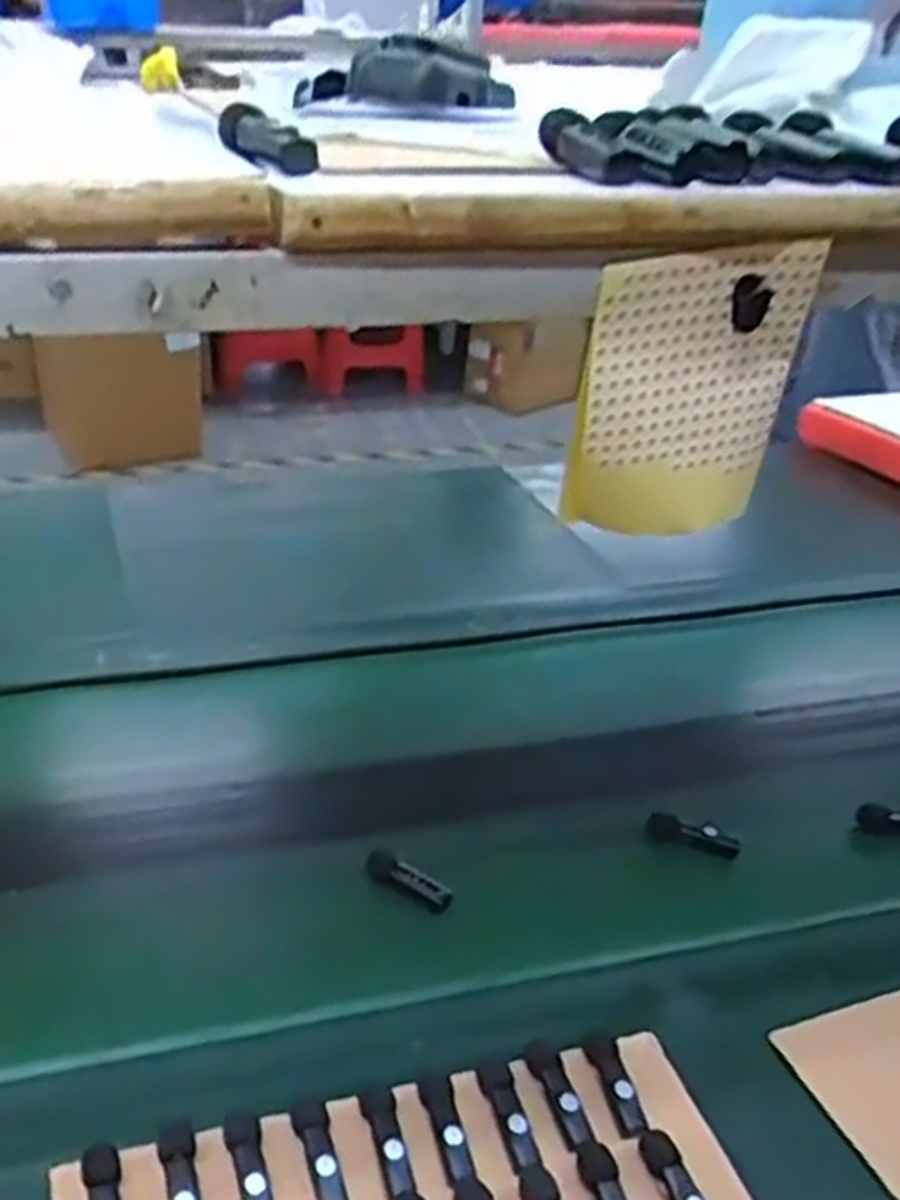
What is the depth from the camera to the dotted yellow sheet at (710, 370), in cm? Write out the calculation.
Opposite edges: (721, 249), (656, 535)
Physical size across the view ≈ 12.8 cm
Size in the image = √((721 − 656)² + (535 − 249)²) = 293 px
Focal length ≈ 1050 px
Depth = focal length × physical size / size in the image = 1050 × 12.8 / 293 = 45.9 cm
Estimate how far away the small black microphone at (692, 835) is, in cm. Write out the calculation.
Opposite edges: (645, 823), (740, 847)
Physical size across the view ≈ 7.4 cm
Size in the image = √((740 − 645)² + (847 − 823)²) = 98 px
Depth = focal length × physical size / size in the image = 1050 × 7.4 / 98 = 79.3 cm
